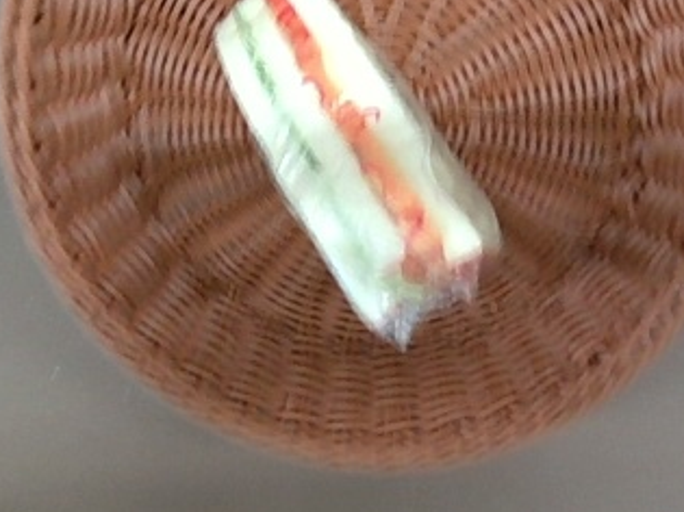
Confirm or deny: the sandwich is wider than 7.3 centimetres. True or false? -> false
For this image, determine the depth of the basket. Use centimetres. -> ~34.3 centimetres
